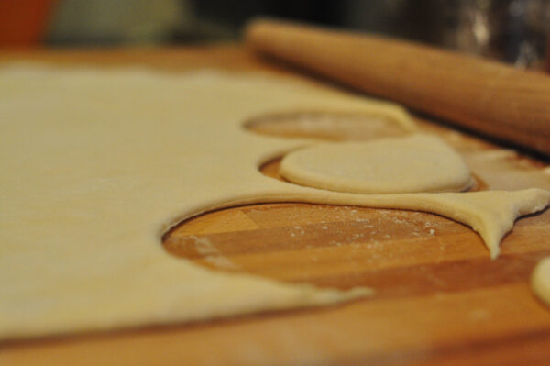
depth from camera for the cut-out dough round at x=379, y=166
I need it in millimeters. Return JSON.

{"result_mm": 464}

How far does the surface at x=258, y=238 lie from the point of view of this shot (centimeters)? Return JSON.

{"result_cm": 40.7}

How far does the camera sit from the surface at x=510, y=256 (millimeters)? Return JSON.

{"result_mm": 389}

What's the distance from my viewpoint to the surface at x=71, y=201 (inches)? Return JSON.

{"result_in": 16.7}

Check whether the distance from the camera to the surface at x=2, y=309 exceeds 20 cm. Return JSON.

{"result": true}

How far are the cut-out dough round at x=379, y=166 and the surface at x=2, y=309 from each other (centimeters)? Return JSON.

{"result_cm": 20.4}

